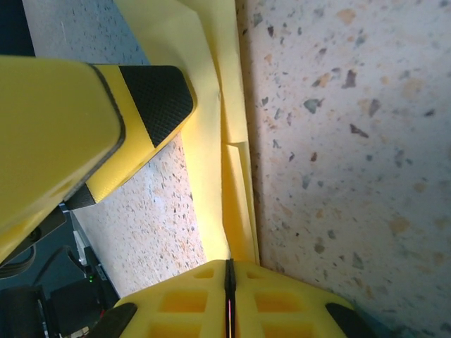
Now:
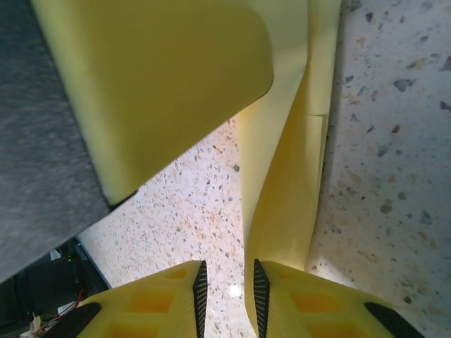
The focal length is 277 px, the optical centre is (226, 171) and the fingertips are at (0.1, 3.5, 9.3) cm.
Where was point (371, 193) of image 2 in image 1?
[303, 229]
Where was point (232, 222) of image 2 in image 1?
[198, 253]
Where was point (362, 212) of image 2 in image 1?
[299, 250]
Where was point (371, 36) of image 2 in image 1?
[275, 52]
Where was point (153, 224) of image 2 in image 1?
[144, 250]
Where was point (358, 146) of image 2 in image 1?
[284, 176]
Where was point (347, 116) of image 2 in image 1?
[270, 142]
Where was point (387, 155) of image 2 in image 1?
[310, 186]
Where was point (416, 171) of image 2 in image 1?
[340, 206]
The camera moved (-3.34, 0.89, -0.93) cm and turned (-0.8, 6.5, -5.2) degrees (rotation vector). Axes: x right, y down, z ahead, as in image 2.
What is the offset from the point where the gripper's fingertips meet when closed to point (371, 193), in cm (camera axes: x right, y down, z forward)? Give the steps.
In image 1: (303, 229)
Lens distortion: small
Corrected for the turn = (303, 229) rotated by (0.8, -6.5, 5.2) degrees = (265, 229)
Shift in x = 265 - 371 = -106 px
Pixels from centre = 265 - 226 = 39 px
Depth = (focal length * move right - pixels from centre * move ahead) / shift = (277 * (-3.34) - 39 * (-0.93)) / (-106) = (-925.18 - (-36.27)) / (-106) = -888.91 / (-106) = 8.4 cm
Right of the camera = (x - centre x) * depth / focal length = (371 - 226) * 8.4 / 277 = 4.4 cm
Down from the camera = (y - centre y) * depth / focal length = (193 - 171) * 8.4 / 277 = 0.7 cm
From the fingertips = (right, down, depth) - fingertips = (4.4, 0.7, 8.4) - (0.1, 3.5, 9.3) = (4.3, -2.8, -0.9) cm
Would the fingertips close on that exact spot? no
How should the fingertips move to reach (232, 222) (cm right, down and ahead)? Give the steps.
In image 1: (198, 253)
Lens distortion: small
Corrected for the turn = (198, 253) rotated by (0.8, -6.5, 5.2) degrees = (159, 246)
Shift in x = 159 - 232 = -73 px
Pixels from centre = 159 - 226 = -67 px
Depth = (focal length * move right - pixels from centre * move ahead) / shift = (277 * (-3.34) - (-67) * (-0.93)) / (-73) = (-925.18 - 62.31) / (-73) = -987.49 / (-73) = 13.5 cm
Right of the camera = (x - centre x) * depth / focal length = (232 - 226) * 13.5 / 277 = 0.3 cm
Down from the camera = (y - centre y) * depth / focal length = (222 - 171) * 13.5 / 277 = 2.5 cm
From the fingertips = (right, down, depth) - fingertips = (0.3, 2.5, 13.5) - (0.1, 3.5, 9.3) = (0.2, -1.0, 4.2) cm
Would the fingertips close on that exact spot? no
